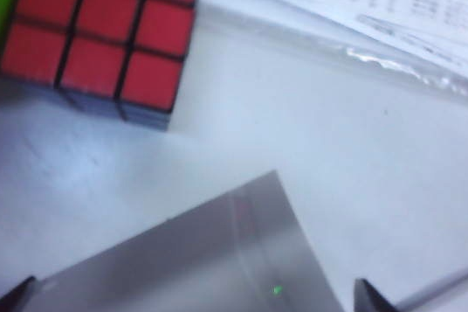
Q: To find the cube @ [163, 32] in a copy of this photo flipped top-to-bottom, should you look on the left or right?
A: left
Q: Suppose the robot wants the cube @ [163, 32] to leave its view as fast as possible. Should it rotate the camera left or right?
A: right
